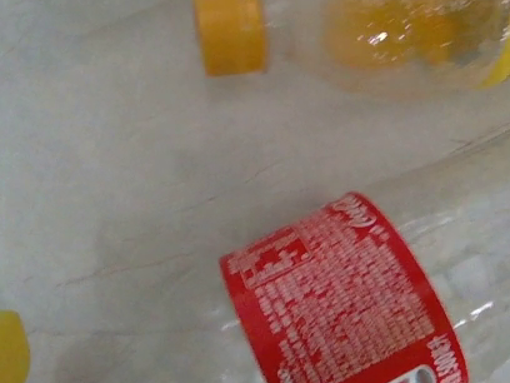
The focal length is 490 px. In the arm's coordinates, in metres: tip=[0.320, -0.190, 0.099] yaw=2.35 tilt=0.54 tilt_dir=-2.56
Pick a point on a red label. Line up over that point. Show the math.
Red label: pixel (351, 336)
Spot straight below the gripper: (261, 311)
Error right in the picture ≈ 0.020 m
Error up in the picture ≈ -0.006 m
Picture right, in the arm's axes = (cos(yaw), sin(yaw)) = (cos(2.35), sin(2.35)) = (-0.703, 0.711)
Picture up, in the arm's axes = (-sin(yaw), cos(yaw)) = (-0.711, -0.703)
Move = error right × picture right + error up × picture up = 0.020 × (-0.703, 0.711) + (-0.006) × (-0.711, -0.703) = (-0.010, 0.018) m
Target = tip + move = (0.320, -0.190) + (-0.010, 0.018) = (0.310, -0.172) m
Distance to move = √((-0.010)² + 0.018²) = 0.021 m
Lined up already (within 0.02 m)? 0.021 ≥ 0.02, so no
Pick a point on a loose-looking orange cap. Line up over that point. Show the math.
Loose-looking orange cap: pixel (229, 10)
Spot straight below the gripper: (261, 311)
Error right in the picture ≈ -0.007 m
Error up in the picture ≈ 0.076 m
Picture right, in the arm's axes = (cos(yaw), sin(yaw)) = (cos(2.35), sin(2.35)) = (-0.703, 0.711)
Picture up, in the arm's axes = (-sin(yaw), cos(yaw)) = (-0.711, -0.703)
Move = error right × picture right + error up × picture up = -0.007 × (-0.703, 0.711) + 0.076 × (-0.711, -0.703) = (-0.049, -0.058) m
Target = tip + move = (0.320, -0.190) + (-0.049, -0.058) = (0.271, -0.248) m
Distance to move = √((-0.049)² + (-0.058)²) = 0.076 m
Lined up already (within 0.02 m)? 0.076 ≥ 0.02, so no
